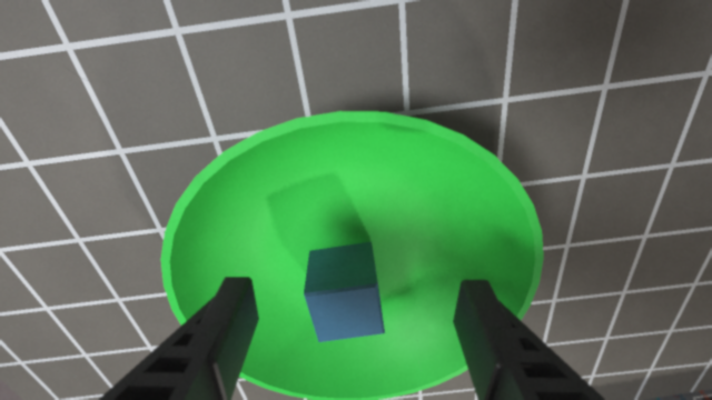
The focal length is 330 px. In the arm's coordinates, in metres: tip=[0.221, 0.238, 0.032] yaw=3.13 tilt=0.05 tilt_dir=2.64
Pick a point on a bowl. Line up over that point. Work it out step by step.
Bowl: pixel (346, 198)
Where the gripper would land: (351, 206)
Offset right in the image ≈ -0.002 m
Offset up in the image ≈ 0.004 m
Image right, in the arm's axes = (cos(yaw), sin(yaw)) = (cos(3.13), sin(3.13)) = (-1.000, 0.012)
Image up, in the arm's axes = (-sin(yaw), cos(yaw)) = (-0.012, -1.000)
Move = offset right × image right + offset up × image up = -0.002 × (-1.000, 0.012) + 0.004 × (-0.012, -1.000) = (0.002, -0.004) m
New position = tip + move = (0.221, 0.238) + (0.002, -0.004) = (0.223, 0.234) m
Length of the move = √(0.002² + (-0.004)²) = 0.004 m
Lined up already (within 0.02 m)? 0.004 < 0.02, so yes
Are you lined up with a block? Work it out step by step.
Block: pixel (344, 292)
Where the gripper would land: (351, 206)
Offset right in the image ≈ -0.004 m
Offset up in the image ≈ -0.021 m
Image right, in the arm's axes = (cos(yaw), sin(yaw)) = (cos(3.13), sin(3.13)) = (-1.000, 0.012)
Image up, in the arm's axes = (-sin(yaw), cos(yaw)) = (-0.012, -1.000)
Move = offset right × image right + offset up × image up = -0.004 × (-1.000, 0.012) + (-0.021) × (-0.012, -1.000) = (0.004, 0.021) m
New position = tip + move = (0.221, 0.238) + (0.004, 0.021) = (0.225, 0.259) m
Length of the move = √(0.004² + 0.021²) = 0.021 m
Lined up (within 0.02 m)? 0.021 ≥ 0.02, so no
